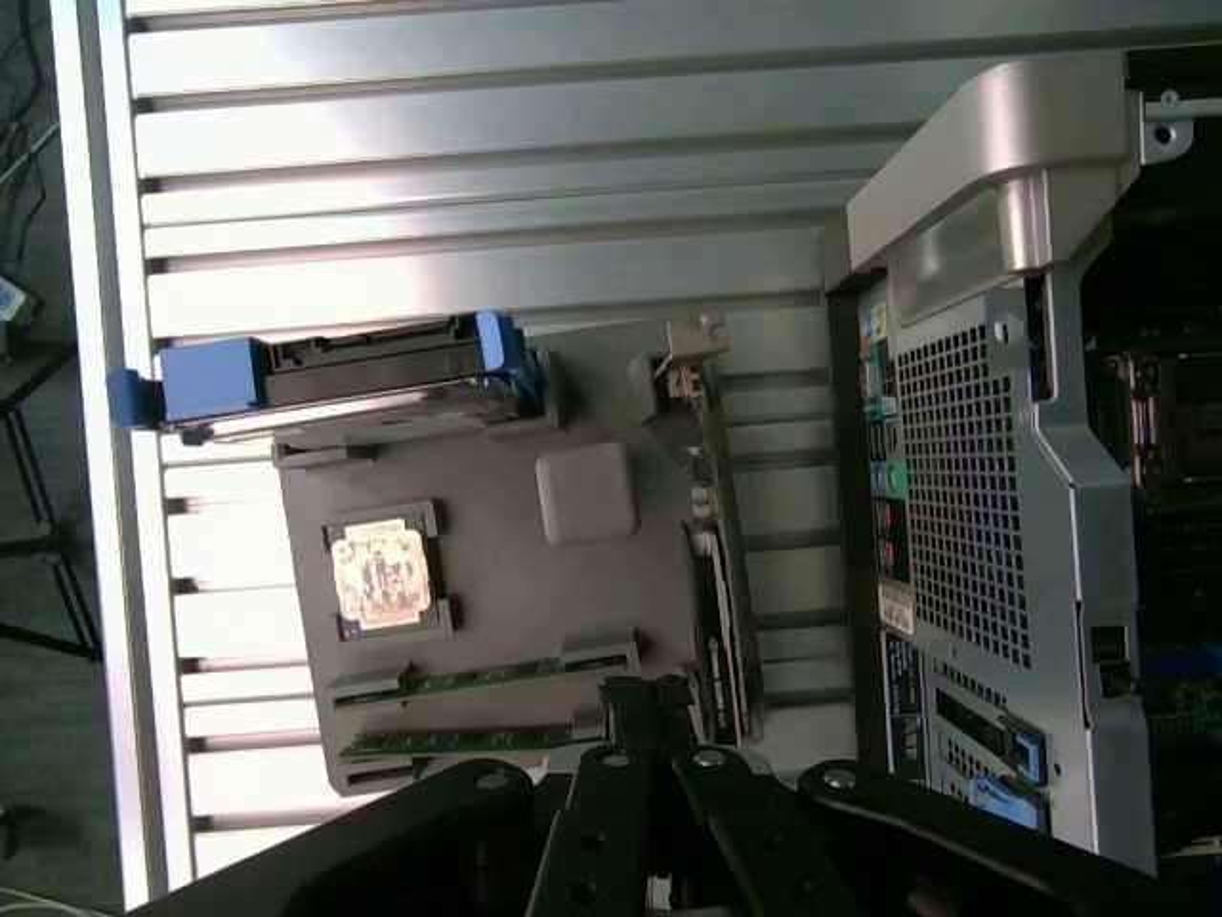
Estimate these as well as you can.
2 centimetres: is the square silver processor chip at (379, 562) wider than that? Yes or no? Yes.
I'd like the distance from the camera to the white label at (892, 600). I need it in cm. It's about 34.0 centimetres away.
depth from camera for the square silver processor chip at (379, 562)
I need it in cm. I'd estimate 35.0 centimetres.
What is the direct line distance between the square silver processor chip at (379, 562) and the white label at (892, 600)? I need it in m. Around 0.236 metres.
